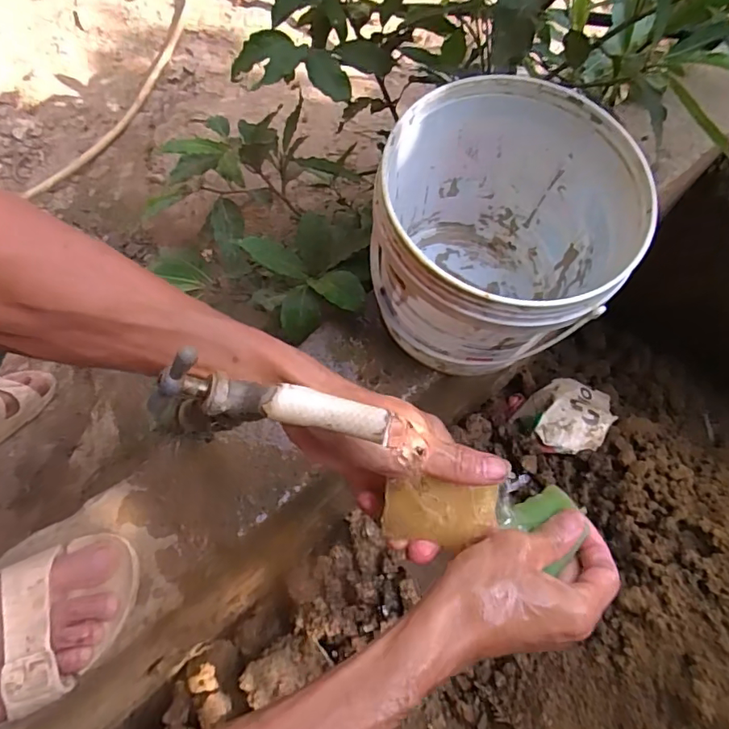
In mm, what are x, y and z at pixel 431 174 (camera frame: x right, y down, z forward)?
(60, -170, 467)

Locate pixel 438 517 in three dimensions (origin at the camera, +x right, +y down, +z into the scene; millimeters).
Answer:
(48, 99, 339)

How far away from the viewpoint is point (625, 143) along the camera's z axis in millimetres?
383

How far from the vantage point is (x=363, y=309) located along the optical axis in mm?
492

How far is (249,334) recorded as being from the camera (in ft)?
1.001

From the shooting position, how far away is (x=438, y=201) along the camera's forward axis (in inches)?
20.05

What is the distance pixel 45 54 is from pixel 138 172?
0.460 metres

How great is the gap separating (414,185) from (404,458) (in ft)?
0.953

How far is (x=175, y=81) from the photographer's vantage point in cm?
114.4

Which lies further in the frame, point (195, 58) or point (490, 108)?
point (195, 58)

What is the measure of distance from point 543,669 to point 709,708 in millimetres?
182

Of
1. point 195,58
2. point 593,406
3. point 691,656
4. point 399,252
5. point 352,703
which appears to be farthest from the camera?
point 195,58

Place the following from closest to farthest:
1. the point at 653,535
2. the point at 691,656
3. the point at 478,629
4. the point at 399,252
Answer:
the point at 478,629 < the point at 399,252 < the point at 691,656 < the point at 653,535

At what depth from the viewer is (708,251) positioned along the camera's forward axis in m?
0.795

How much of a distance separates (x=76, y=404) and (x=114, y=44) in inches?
35.09

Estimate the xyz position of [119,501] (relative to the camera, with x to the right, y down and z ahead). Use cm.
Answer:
(-20.9, 11.8, 44.7)

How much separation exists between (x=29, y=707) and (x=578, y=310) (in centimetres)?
46.5

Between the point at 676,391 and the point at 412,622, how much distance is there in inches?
33.66

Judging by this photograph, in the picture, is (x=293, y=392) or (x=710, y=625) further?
(x=710, y=625)

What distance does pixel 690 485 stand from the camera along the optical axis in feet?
2.548

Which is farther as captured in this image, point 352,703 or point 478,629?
point 478,629

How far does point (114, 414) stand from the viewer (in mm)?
771

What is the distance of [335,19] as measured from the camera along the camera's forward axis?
1.816 ft
